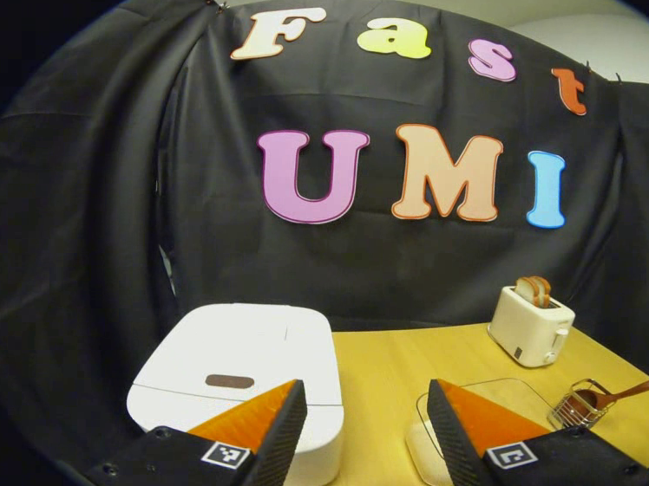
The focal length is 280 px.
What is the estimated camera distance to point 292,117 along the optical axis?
679 millimetres

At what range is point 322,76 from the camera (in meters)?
0.641

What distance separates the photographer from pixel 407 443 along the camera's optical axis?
0.295 m

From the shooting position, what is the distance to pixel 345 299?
2.556ft

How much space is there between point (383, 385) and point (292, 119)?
753 mm

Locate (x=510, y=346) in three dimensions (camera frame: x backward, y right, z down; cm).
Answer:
(-49.9, 43.3, 27.7)

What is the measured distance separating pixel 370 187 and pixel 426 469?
2.273ft

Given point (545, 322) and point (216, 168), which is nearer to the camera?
point (545, 322)

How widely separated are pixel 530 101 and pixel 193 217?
3.509 feet

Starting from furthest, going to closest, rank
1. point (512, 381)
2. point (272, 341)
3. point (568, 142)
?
point (568, 142) > point (512, 381) > point (272, 341)

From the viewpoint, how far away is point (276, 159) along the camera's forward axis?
2.327ft

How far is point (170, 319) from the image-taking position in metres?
0.693

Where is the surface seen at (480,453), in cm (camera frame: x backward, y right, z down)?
(-5.4, 4.8, 8.0)

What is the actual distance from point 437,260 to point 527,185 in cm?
38.9

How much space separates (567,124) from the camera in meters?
0.537

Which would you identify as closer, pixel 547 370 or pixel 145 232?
pixel 547 370

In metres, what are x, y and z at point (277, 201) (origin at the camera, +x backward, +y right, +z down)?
(-0.733, -0.129, -0.128)

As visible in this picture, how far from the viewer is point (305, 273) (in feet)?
2.507

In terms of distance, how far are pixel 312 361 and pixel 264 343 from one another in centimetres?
7.3

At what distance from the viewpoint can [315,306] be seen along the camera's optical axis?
30.86 inches

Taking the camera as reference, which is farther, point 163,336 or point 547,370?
point 163,336

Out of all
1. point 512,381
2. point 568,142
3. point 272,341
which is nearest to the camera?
point 272,341

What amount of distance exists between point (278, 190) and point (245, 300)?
357 millimetres
